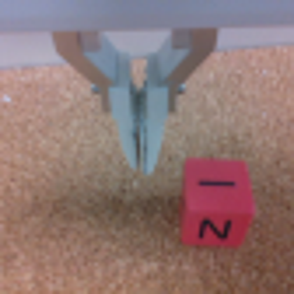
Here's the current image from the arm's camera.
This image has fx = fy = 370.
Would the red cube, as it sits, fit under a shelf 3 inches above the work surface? Yep
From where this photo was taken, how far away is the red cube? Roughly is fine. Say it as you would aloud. Seven inches
